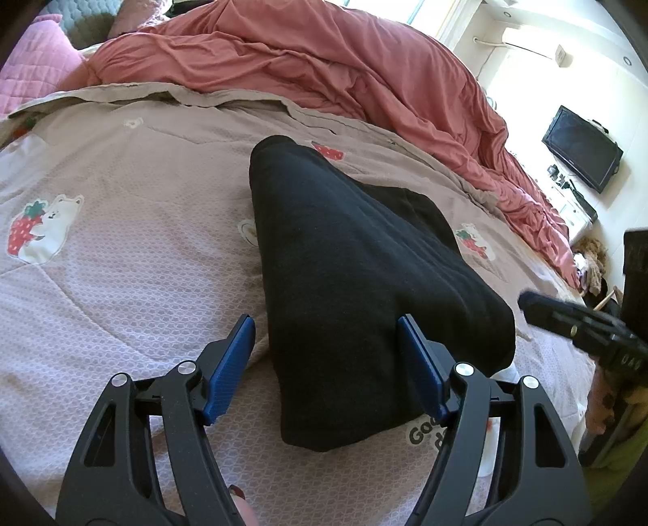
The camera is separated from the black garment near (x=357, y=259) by 12cm.
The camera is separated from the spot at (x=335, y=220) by 14cm.
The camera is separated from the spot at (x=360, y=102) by 53cm.
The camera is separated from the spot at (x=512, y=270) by 37cm.
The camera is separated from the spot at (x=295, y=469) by 9cm.
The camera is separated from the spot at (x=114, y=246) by 14cm.
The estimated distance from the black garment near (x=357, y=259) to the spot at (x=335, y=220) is 3cm.
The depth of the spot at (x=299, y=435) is 8cm.
